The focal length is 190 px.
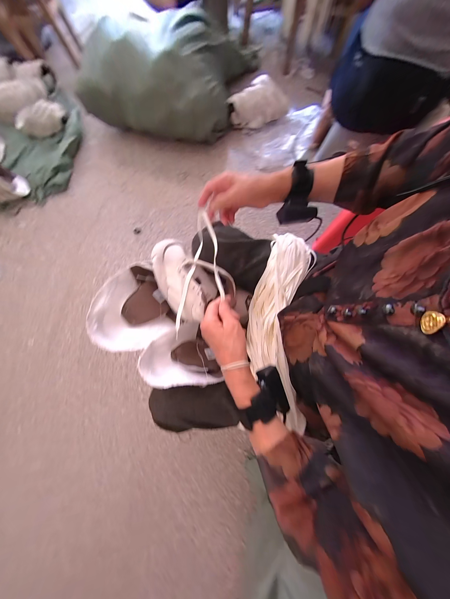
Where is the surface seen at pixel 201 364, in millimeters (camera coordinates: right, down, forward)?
(-49, 134, 395)

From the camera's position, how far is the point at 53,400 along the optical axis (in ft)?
2.620

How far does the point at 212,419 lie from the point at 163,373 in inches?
5.66

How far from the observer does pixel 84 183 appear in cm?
107.9

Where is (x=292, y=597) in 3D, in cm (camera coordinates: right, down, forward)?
(10.3, 45.1, 29.0)

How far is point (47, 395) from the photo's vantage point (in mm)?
801

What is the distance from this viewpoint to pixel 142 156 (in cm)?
108.2

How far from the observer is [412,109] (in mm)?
791

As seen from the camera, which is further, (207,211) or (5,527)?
(5,527)

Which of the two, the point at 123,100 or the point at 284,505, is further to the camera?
the point at 123,100

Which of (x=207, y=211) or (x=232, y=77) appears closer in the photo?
(x=207, y=211)

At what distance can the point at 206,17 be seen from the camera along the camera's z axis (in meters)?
0.869

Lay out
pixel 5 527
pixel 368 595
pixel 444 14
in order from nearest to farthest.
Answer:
pixel 368 595 → pixel 444 14 → pixel 5 527

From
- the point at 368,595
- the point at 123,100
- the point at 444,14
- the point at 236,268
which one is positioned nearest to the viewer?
the point at 368,595

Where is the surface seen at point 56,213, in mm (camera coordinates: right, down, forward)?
(-907, -462, 1034)

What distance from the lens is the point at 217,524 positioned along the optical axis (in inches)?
26.50

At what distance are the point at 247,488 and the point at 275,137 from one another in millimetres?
1648

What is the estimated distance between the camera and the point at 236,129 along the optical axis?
110.2 centimetres

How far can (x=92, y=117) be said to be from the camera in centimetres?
106.2

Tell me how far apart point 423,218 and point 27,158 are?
1.731 metres

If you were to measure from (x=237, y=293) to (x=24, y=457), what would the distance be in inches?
42.75

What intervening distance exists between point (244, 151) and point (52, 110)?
1102 mm

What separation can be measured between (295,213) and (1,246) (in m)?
1.387
